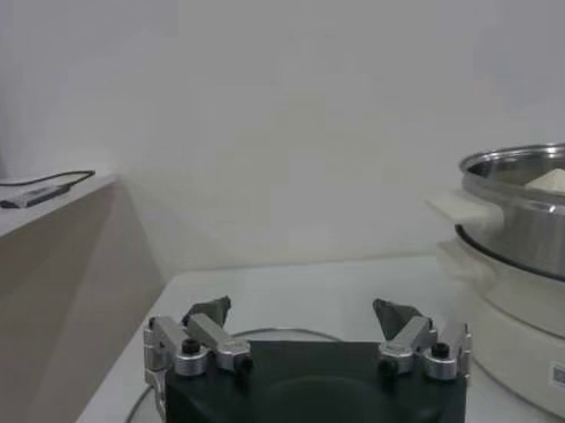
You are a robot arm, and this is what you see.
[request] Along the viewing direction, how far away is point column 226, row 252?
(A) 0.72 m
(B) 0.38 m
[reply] A
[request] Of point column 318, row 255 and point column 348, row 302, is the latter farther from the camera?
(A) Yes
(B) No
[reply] B
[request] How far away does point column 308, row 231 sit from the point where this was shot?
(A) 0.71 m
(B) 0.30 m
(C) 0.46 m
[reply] A
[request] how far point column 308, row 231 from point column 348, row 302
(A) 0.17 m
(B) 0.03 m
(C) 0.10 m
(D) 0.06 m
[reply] A
